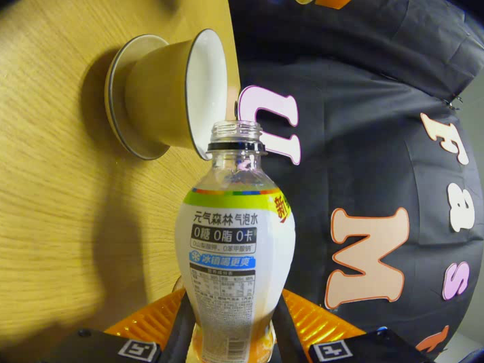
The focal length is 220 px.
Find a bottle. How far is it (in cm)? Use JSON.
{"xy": [236, 220], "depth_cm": 9.0}
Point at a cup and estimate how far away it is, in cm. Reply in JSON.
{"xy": [176, 81], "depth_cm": 9.5}
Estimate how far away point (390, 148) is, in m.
0.719
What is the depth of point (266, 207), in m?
0.095
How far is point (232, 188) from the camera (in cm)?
9.8
